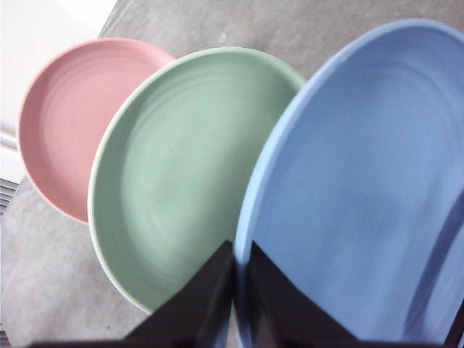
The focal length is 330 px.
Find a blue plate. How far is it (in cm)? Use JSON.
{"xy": [353, 206], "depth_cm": 16.6}
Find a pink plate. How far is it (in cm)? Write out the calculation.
Position in the image: (73, 99)
Edge pixels: (39, 190), (120, 38)
Apparent size = sqrt((120 - 39)^2 + (190 - 38)^2) = 172 px
True size: about 17.0 cm
Distance = focal length * true size / apparent size = 330 * 17.0 / 172 = 32.6 cm
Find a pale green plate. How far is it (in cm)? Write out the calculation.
Position in the image: (181, 145)
Edge pixels: (121, 291), (230, 48)
Apparent size = sqrt((230 - 121)^2 + (291 - 48)^2) = 266 px
True size: about 17.0 cm
Distance = focal length * true size / apparent size = 330 * 17.0 / 266 = 21.1 cm
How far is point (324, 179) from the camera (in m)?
0.15
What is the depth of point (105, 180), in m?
0.19
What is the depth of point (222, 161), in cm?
24.8
